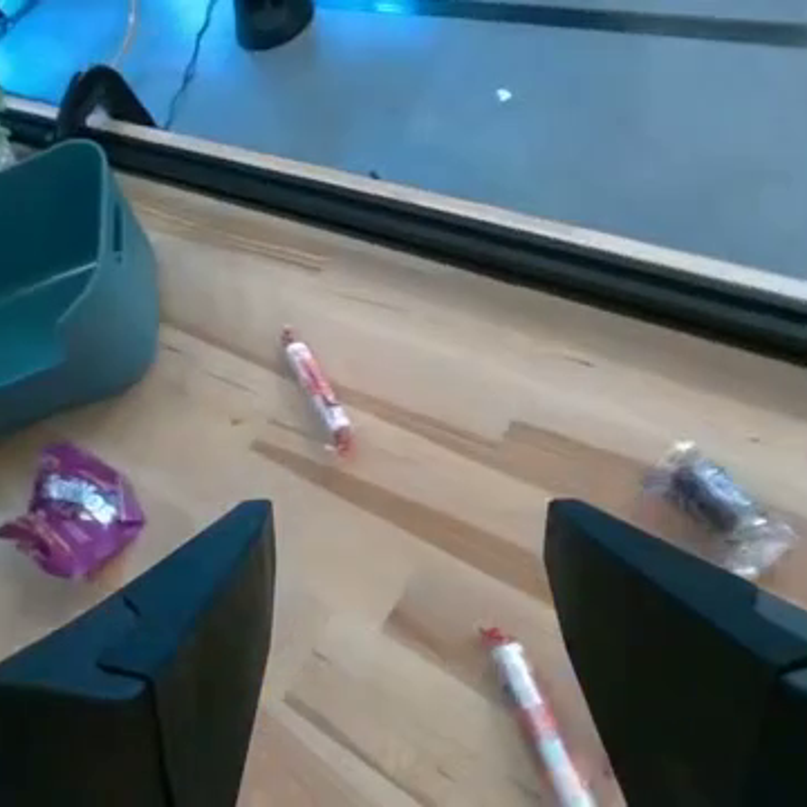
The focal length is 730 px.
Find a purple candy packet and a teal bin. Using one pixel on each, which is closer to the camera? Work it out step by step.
Purple candy packet: pixel (81, 523), depth ≈ 37.1 cm
Teal bin: pixel (3, 294), depth ≈ 50.0 cm
Comparison: 37.1 < 50.0
Closer to the camera: purple candy packet
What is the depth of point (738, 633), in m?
0.065
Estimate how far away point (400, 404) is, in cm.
36.4
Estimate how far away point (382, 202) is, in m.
0.423
